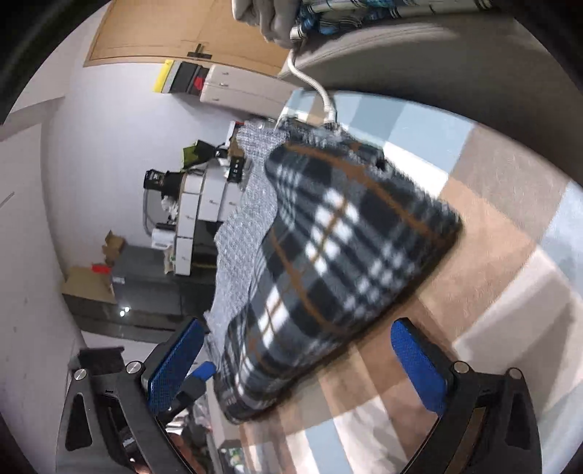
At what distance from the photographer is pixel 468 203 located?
0.09 meters

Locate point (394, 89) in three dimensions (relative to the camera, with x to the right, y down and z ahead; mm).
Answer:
(80, -127, 131)

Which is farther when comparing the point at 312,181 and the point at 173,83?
the point at 173,83

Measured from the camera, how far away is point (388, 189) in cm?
10.4

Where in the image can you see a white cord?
[325,100]

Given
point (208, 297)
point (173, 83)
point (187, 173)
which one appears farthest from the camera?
point (208, 297)

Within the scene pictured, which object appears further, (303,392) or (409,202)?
(303,392)

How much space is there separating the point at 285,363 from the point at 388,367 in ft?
0.26

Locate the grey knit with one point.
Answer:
[247,218]

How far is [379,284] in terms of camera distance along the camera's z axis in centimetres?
11.2

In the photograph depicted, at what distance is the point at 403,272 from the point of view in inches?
4.16

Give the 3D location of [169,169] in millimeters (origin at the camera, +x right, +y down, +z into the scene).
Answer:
(-1135, -735, 1717)

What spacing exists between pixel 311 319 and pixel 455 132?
0.493 feet

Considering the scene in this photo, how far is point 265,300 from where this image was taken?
0.554 ft

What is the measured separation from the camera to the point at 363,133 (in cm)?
17.8

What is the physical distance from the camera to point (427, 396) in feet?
0.21

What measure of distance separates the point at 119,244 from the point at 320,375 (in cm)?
255.9

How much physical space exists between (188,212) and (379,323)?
5.616ft

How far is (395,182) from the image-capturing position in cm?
10.6
